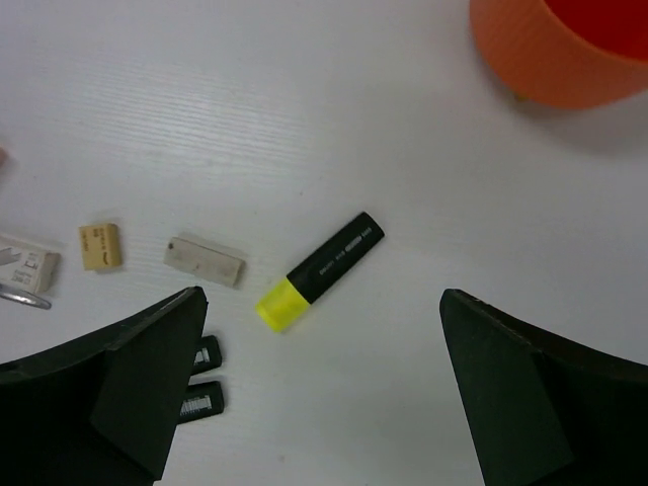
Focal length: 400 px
| viewer distance to the orange cup near 563,53 (millimeters) | 211 |
| the highlighter near 334,258 long side (millimeters) | 103 |
| range to the highlighter near 334,258 (millimeters) | 278 |
| the beige eraser near 99,238 depth (from camera) (millimeters) | 284 |
| breadth of the beige eraser near 99,238 (millimeters) | 26 |
| grip width for the highlighter near 334,258 (millimeters) | 26 |
